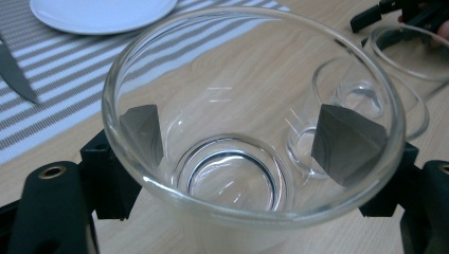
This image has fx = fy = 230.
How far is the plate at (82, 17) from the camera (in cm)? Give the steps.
Physical size ≈ 16.1 cm
Edges: (36, 17), (162, 17)
Size in pixels = 162 - 36 = 126 px
Distance from the camera = focal length * physical size / size in pixels = 230 * 16.1 / 126 = 29.4 cm
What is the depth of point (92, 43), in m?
0.298
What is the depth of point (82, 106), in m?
0.237
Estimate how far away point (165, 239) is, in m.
0.170
